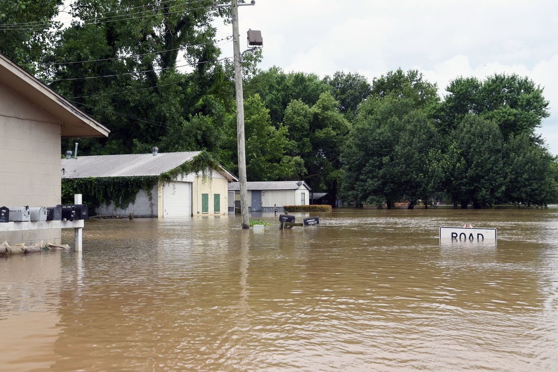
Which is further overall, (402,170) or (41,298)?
(402,170)

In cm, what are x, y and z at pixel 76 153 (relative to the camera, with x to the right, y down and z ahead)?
(-1963, -319, 5150)

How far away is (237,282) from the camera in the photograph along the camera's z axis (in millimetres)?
8766

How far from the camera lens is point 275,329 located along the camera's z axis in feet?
18.6

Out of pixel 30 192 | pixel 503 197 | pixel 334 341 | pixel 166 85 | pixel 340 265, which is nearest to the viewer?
pixel 334 341

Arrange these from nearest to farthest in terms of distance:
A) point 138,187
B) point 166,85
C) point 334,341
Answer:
point 334,341
point 138,187
point 166,85

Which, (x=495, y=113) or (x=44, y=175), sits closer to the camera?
(x=44, y=175)

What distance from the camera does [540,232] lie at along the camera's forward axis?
20.8 metres

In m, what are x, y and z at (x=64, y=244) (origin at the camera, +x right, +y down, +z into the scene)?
(-6.18, 1.69, 15.27)

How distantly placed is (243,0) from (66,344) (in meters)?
23.1

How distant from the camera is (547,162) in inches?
2621

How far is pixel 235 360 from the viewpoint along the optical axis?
181 inches

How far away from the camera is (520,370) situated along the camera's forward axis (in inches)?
169

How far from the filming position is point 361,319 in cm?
610

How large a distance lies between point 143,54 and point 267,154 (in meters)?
22.1

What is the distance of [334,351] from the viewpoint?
15.9ft

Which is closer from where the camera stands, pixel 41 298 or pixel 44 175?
pixel 41 298

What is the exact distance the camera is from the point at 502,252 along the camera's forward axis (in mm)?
13453

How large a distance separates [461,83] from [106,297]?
7511 cm

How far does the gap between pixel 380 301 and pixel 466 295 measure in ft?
4.44

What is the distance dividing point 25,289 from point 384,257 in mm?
7638

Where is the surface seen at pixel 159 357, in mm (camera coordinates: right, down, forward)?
(-1063, 1521, 4711)

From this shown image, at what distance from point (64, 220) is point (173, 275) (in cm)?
542
